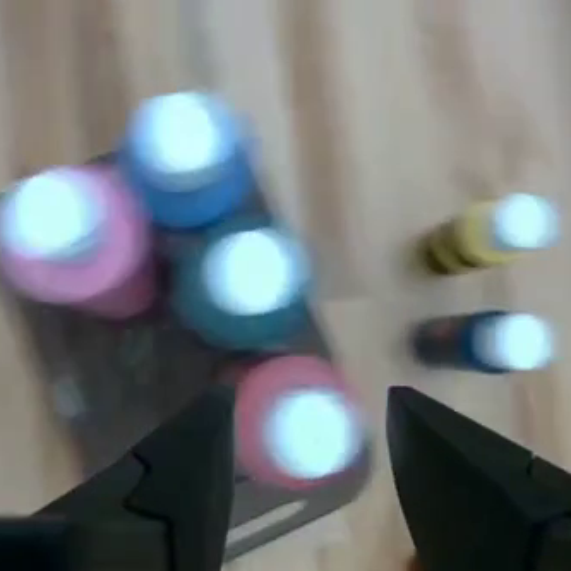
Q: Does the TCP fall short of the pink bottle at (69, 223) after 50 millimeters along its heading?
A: Yes
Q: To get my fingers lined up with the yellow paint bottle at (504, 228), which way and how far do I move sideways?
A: 104 millimeters to the right
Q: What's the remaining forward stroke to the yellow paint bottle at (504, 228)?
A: About 167 millimeters
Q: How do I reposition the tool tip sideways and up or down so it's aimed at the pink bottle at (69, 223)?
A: 72 millimeters to the left, 20 millimeters up
